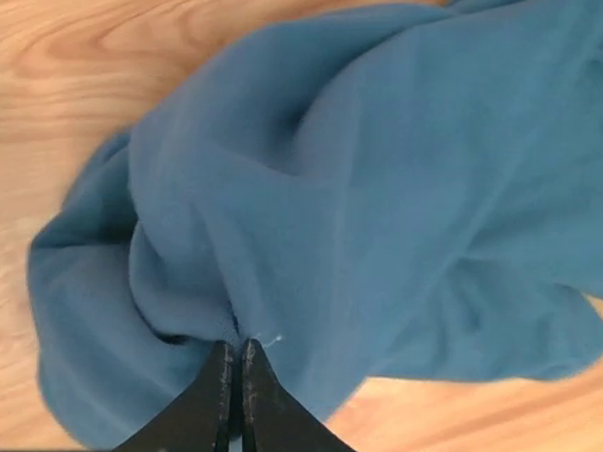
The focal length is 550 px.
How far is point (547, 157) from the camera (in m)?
0.27
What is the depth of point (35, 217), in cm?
25.6
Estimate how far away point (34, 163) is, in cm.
25.2
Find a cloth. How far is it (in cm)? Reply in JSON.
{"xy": [386, 189], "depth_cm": 23.7}
